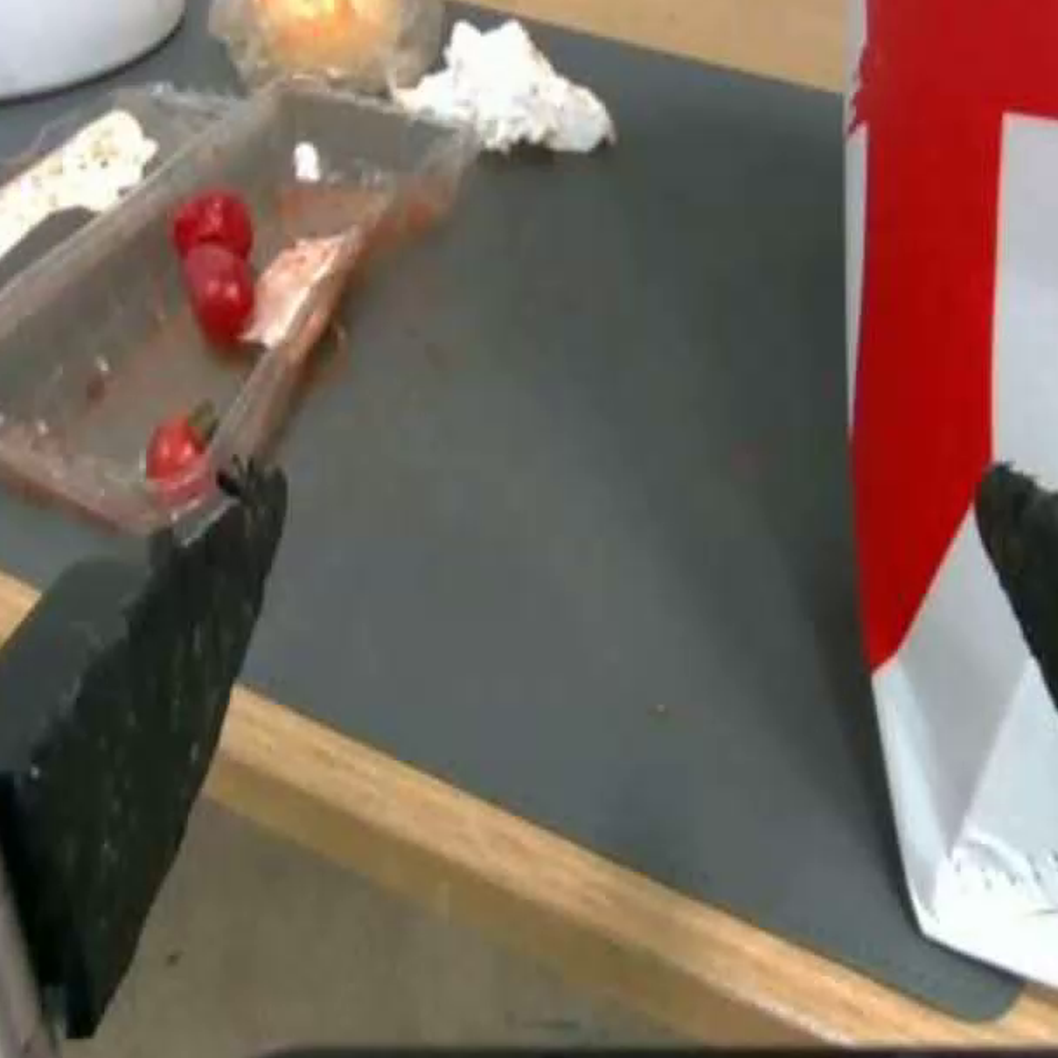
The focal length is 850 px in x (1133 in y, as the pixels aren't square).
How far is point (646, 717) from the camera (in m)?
0.22
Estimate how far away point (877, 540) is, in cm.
20.8
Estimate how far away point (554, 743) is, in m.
0.22
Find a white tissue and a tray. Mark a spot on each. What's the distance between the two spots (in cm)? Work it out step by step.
White tissue: at (496, 89), depth ≈ 39.8 cm
Tray: at (56, 385), depth ≈ 28.1 cm
Difference in the image plane ≈ 18.0 cm
Depth difference = 39.8 - 28.1 = 11.7 cm
Straight-line distance = √(difference in the image plane² + depth difference²) = √(18.0² + 11.7²) = 21.5 cm
